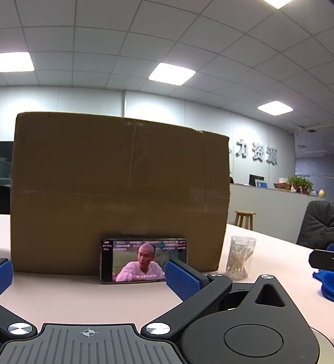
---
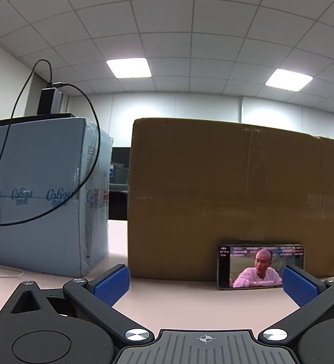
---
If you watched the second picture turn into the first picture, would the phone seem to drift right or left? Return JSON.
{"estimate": "left"}
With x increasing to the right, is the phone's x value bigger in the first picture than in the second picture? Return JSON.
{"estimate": "no"}
